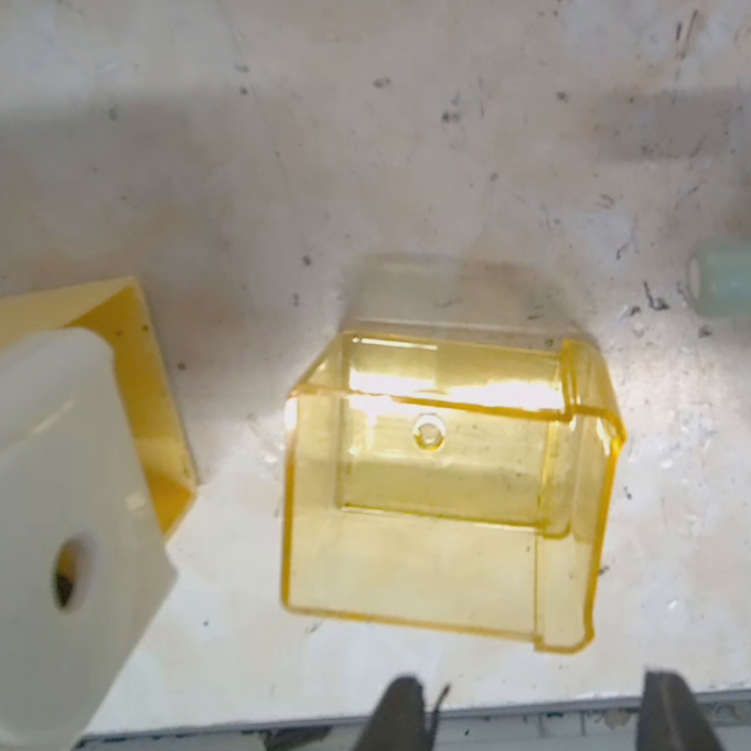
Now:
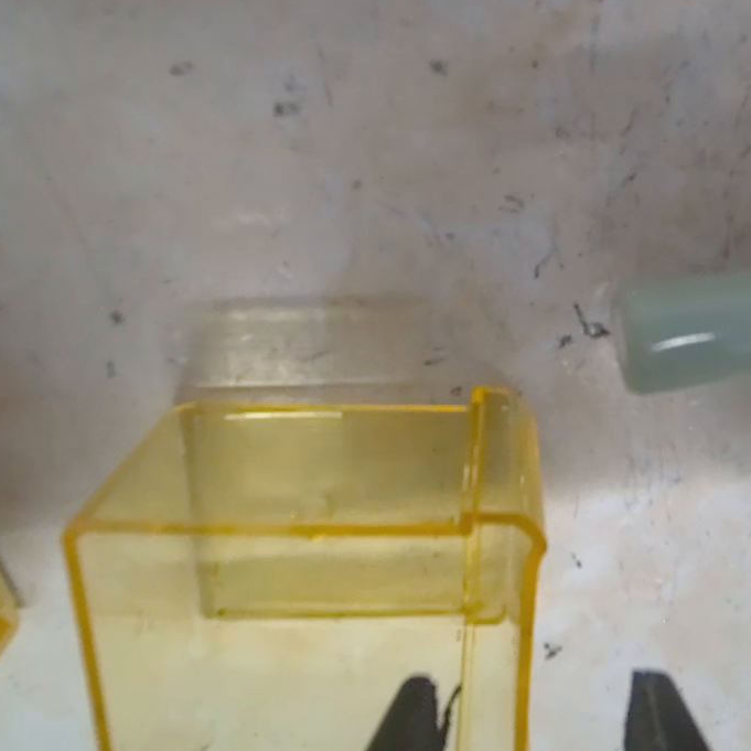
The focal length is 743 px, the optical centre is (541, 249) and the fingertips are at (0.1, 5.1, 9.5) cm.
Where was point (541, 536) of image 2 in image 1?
[621, 431]
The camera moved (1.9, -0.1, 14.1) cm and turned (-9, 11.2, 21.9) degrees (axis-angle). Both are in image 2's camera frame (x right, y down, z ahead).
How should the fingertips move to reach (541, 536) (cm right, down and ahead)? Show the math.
Match in image 1: (621, 431)
Lens distortion: small, but non-square pixels can throw off triangulation
Depth ~ 12.0 cm
Right of the camera ~ 0.0 cm
Down from the camera ~ 4.3 cm
Offset = (right, down, depth) - fingertips = (0.0, 4.3, 12.0) - (0.1, 5.1, 9.5) = (-0.1, -0.8, 2.5) cm
Would closing now pinch that exact spot? no
